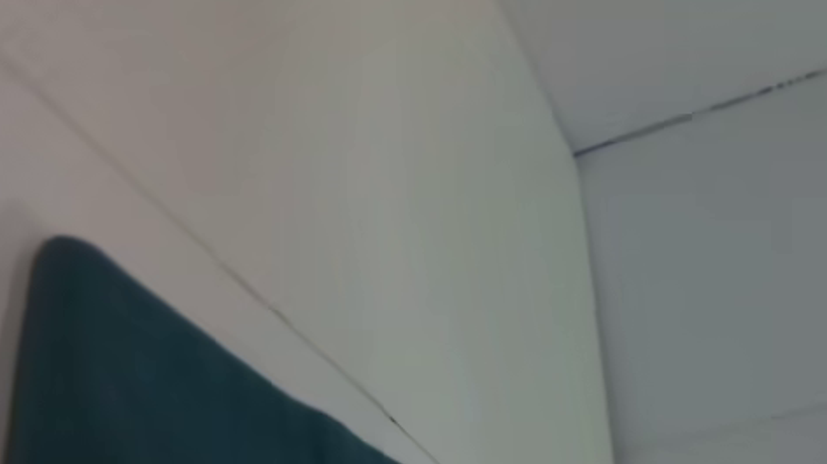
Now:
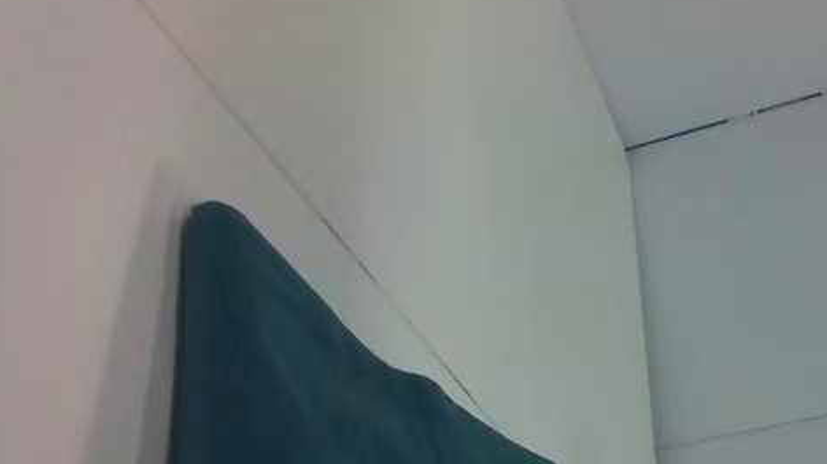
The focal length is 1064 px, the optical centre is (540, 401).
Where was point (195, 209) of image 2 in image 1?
[45, 244]
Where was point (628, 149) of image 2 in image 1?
[576, 154]
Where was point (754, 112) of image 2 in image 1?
[704, 110]
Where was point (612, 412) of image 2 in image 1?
[564, 422]
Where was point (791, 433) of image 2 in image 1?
[749, 434]
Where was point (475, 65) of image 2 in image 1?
[399, 76]
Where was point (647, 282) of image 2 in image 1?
[602, 287]
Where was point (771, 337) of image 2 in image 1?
[727, 337]
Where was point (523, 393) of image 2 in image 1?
[458, 410]
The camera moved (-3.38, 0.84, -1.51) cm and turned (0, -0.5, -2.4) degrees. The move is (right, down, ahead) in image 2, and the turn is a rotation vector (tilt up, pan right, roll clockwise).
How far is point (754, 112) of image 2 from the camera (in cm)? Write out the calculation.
Same point in image 1: (704, 110)
Lens distortion: small
Corrected for the turn = (704, 110) rotated by (0, 0.5, 2.4) degrees = (726, 117)
Disparity in x = 726 − 754 = -28 px
Pixels from centre = 726 − 540 = 186 px
Depth = (focal length × move right − pixels from centre × move ahead) ÷ disparity = (1064 × (-3.38) − 186 × (-1.51)) ÷ (-28) = (-3596.32 − (-280.86)) ÷ (-28) = -3315.46 ÷ (-28) = 118.4 cm
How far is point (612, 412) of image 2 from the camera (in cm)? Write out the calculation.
Same point in image 1: (564, 422)
Lens distortion: small
Corrected for the turn = (564, 422) rotated by (0, 0.5, 2.4) degrees = (572, 423)
Disparity in x = 572 − 612 = -40 px
Pixels from centre = 572 − 540 = 32 px
Depth = (focal length × move right − pixels from centre × move ahead) ÷ disparity = (1064 × (-3.38) − 32 × (-1.51)) ÷ (-40) = (-3596.32 − (-48.32)) ÷ (-40) = -3548 ÷ (-40) = 88.7 cm
